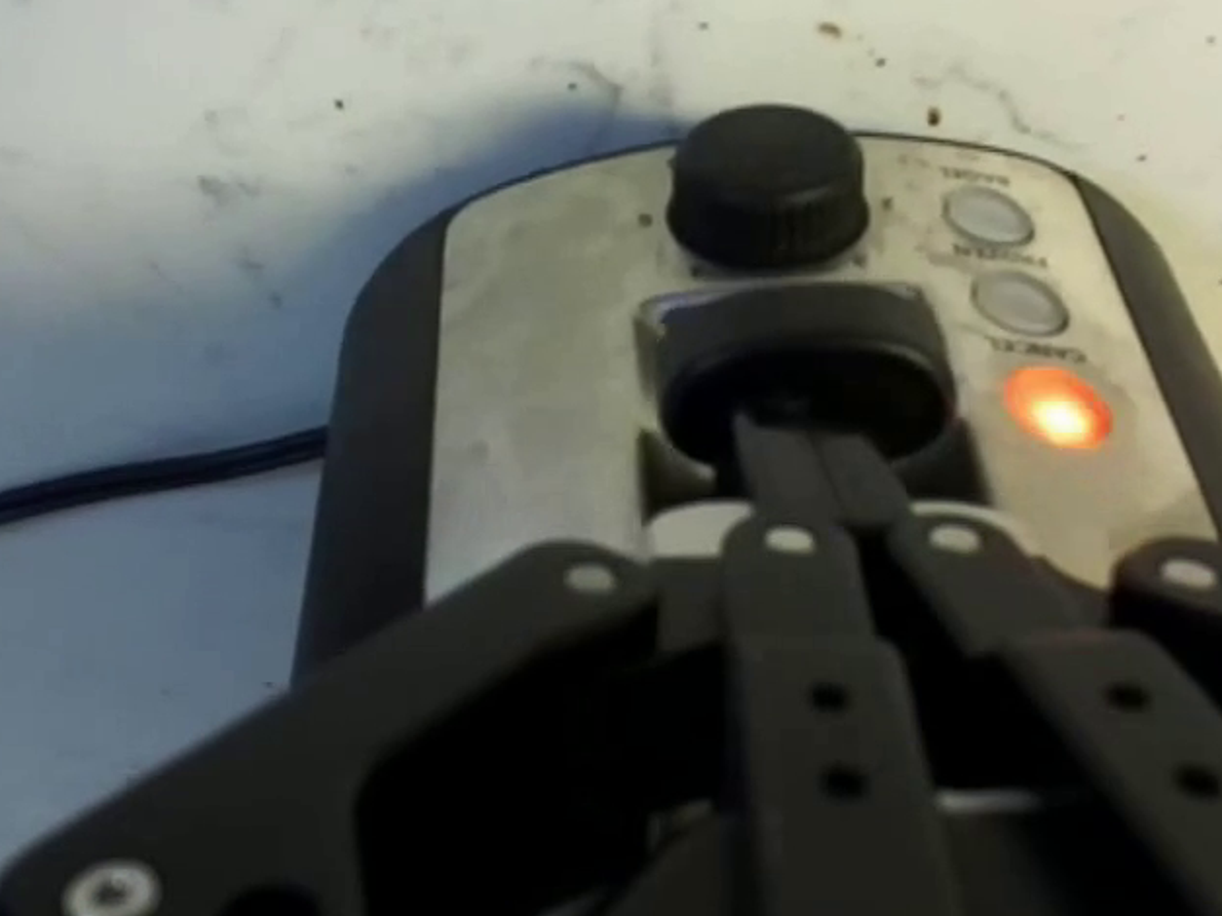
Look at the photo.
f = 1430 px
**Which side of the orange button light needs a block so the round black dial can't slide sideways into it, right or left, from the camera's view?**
left

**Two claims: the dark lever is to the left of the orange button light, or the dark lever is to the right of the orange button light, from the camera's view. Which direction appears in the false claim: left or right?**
right

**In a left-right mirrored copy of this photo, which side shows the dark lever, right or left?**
left

